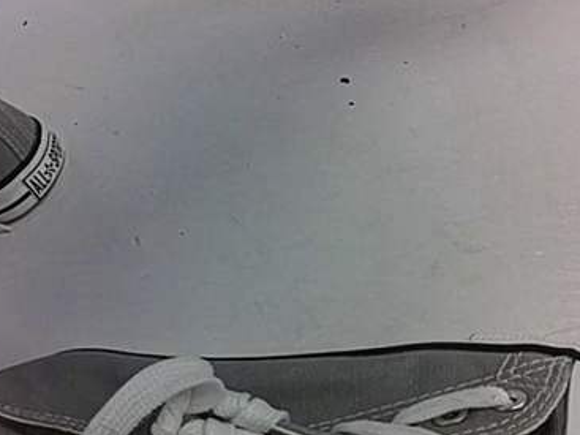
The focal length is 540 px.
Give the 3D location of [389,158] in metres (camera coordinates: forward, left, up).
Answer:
(0.229, -0.043, 0.025)

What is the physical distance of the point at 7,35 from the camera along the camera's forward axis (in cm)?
43.3

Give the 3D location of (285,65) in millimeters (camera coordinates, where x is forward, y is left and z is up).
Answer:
(281, 3, 81)

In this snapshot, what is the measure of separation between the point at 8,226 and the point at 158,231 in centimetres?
11.1

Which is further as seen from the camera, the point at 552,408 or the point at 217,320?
the point at 217,320

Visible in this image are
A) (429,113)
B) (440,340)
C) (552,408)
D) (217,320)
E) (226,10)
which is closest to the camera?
(552,408)

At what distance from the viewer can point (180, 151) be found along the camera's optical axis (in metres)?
0.272

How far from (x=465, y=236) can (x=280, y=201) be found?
3.19 inches

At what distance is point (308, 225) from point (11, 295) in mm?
165

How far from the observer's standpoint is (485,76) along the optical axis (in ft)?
0.772

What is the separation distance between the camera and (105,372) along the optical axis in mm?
163

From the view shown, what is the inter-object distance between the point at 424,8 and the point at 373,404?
0.216 meters

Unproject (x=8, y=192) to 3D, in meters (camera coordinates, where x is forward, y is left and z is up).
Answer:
(0.271, 0.156, 0.015)

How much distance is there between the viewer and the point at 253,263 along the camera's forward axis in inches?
8.79

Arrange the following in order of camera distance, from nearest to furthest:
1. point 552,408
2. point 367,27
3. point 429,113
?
point 552,408 → point 429,113 → point 367,27

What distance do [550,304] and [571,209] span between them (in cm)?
4.1

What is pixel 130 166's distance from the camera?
0.279 meters

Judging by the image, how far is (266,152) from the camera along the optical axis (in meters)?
0.253

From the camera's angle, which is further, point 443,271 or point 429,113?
point 429,113

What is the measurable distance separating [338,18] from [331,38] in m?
0.018

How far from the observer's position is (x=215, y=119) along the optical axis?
0.903 feet

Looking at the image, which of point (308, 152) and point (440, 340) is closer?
point (440, 340)

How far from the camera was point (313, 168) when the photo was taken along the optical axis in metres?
0.239
